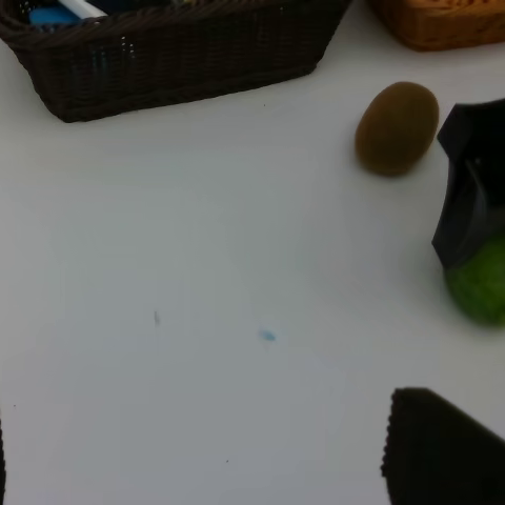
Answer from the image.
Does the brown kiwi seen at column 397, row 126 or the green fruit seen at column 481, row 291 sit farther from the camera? The brown kiwi sits farther back.
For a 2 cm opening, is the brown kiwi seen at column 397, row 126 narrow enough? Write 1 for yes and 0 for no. 0
